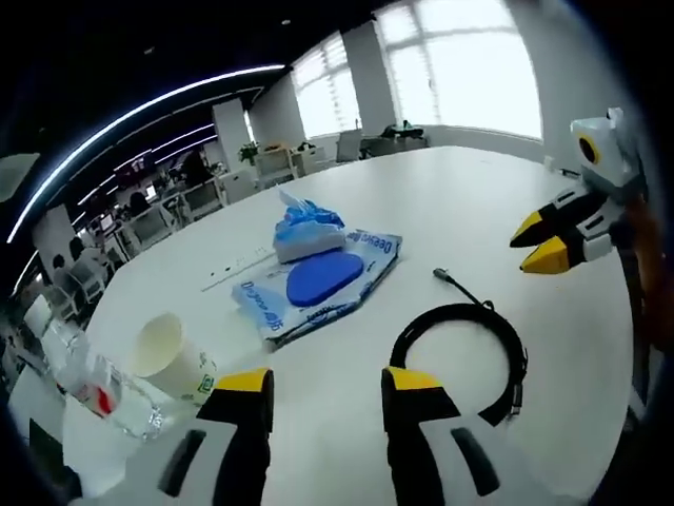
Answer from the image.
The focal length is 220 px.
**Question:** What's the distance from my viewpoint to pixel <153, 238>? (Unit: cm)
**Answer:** 189

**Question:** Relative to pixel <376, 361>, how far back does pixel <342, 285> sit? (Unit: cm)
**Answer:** 9

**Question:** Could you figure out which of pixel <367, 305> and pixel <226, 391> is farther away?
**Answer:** pixel <367, 305>

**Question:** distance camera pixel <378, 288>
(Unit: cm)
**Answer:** 27

